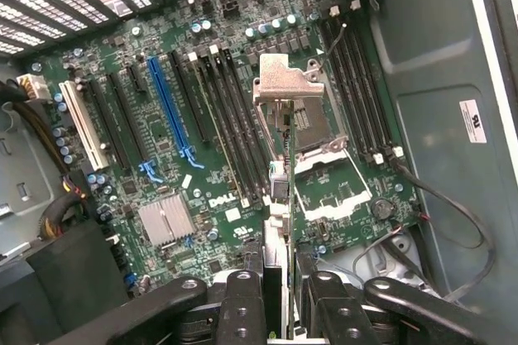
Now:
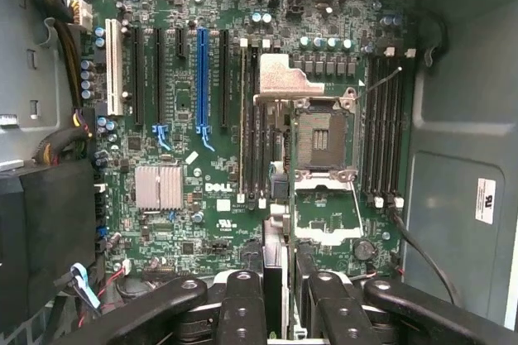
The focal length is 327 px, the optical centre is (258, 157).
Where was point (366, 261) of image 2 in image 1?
[388, 219]
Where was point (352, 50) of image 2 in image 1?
[299, 24]
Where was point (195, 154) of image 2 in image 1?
[189, 176]
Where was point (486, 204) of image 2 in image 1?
[475, 125]
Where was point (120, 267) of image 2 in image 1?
hidden
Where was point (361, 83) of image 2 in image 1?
[319, 52]
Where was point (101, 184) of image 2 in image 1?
[113, 236]
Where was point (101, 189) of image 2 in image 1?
[115, 241]
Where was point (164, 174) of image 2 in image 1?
[166, 206]
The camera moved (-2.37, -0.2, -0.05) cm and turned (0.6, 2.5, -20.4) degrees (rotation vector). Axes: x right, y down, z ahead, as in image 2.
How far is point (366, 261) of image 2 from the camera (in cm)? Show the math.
Same point in image 1: (388, 219)
Lens distortion: small
Corrected for the turn = (388, 219) rotated by (-0.6, -2.5, 20.4) degrees = (343, 260)
Parallax in x = 343 - 366 = -23 px
Pixels from centre = 343 - 258 = 85 px
Depth = (focal length * move right - pixels from centre * move ahead) / parallax = (327 * (-2.37) - 85 * (-0.05)) / (-23) = (-774.99 - (-4.25)) / (-23) = -770.74 / (-23) = 33.5 cm
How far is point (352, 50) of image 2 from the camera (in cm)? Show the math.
Same point in image 1: (299, 24)
Lens distortion: small
Corrected for the turn = (299, 24) rotated by (-0.6, -2.5, 20.4) degrees = (327, 49)
Parallax in x = 327 - 352 = -25 px
Pixels from centre = 327 - 258 = 69 px
Depth = (focal length * move right - pixels from centre * move ahead) / parallax = (327 * (-2.37) - 69 * (-0.05)) / (-25) = (-774.99 - (-3.45)) / (-25) = -771.54 / (-25) = 30.9 cm
